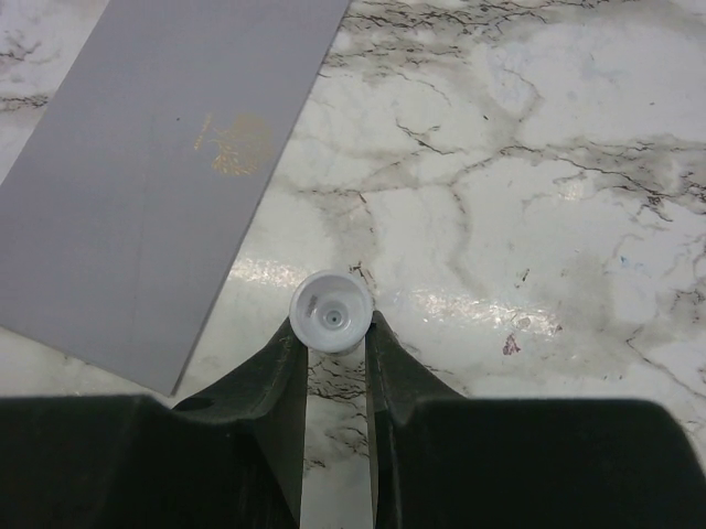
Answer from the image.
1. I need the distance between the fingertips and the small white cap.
4.3 centimeters.
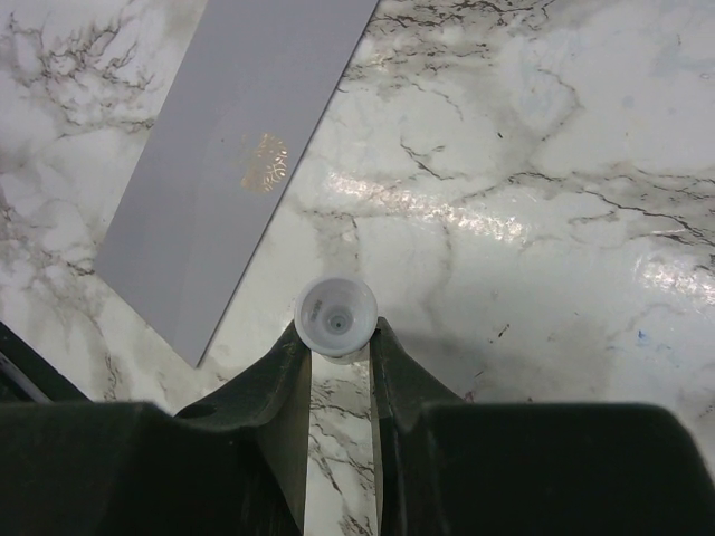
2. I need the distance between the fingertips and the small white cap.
3.6 centimeters.
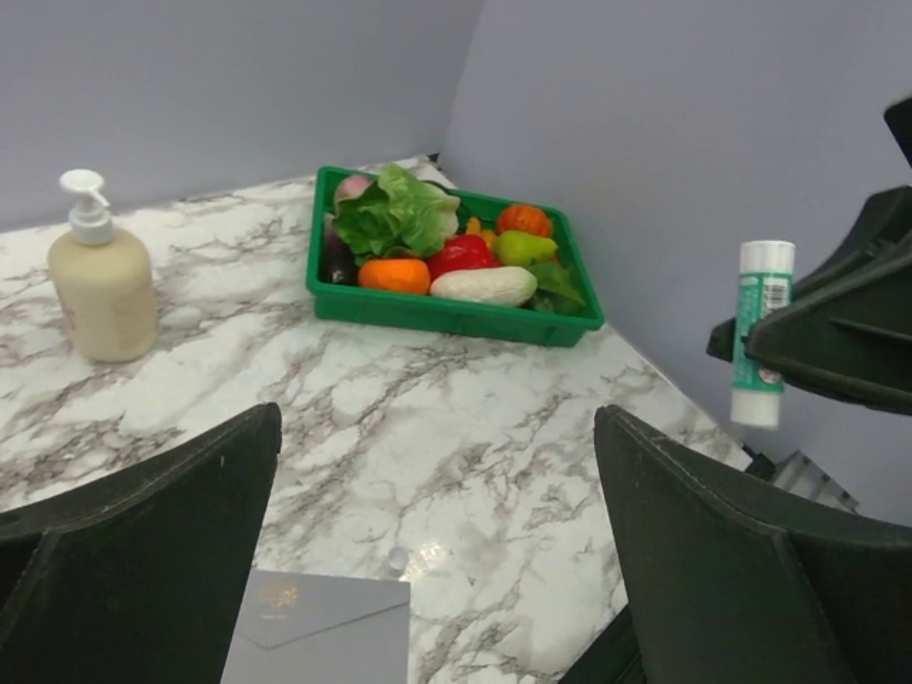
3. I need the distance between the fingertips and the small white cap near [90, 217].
43.9 centimeters.
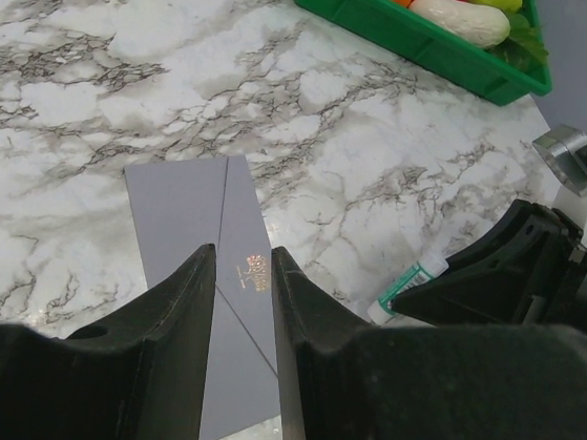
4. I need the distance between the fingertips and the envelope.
20.6 centimeters.
